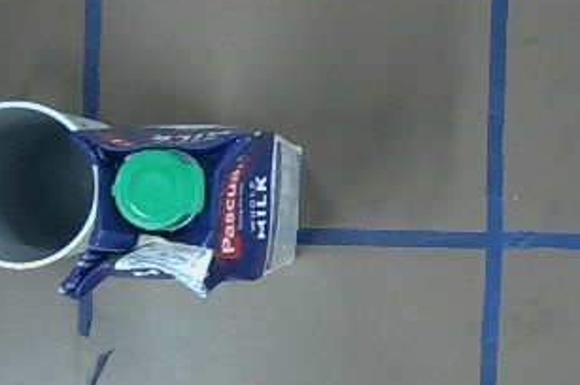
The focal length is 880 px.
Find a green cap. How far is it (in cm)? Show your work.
Location: (157, 187)
Edge pixels: (112, 189), (204, 189)
Span in the image = 204 − 112 = 92 px
True span ≈ 3.5 cm
Depth = focal length × true span ÷ span in the image = 880 × 3.5 ÷ 92 = 33.5 cm
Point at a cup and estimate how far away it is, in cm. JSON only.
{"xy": [16, 185], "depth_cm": 51.1}
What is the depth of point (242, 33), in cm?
52.4
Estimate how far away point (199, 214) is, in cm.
33.9
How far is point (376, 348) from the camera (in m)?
0.531
